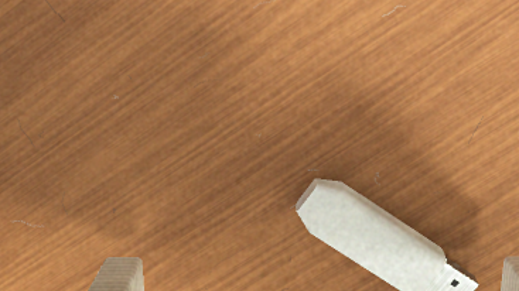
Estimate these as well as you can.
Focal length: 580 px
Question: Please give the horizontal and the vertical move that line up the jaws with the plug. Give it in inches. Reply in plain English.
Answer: To center the plug on the tool axis, the gripper moves 0.6 in to the right and 0.1 in up.

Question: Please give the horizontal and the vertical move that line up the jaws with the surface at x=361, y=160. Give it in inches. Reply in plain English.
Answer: To center the surface at x=361, y=160 on the tool axis, the gripper moves 0.4 in to the right and 0.9 in up.

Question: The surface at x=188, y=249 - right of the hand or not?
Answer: no

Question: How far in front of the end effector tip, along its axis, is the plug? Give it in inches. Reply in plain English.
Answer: Counting only the direction the gripper points, the plug is ahead of the jaw tips by 0.5 in.

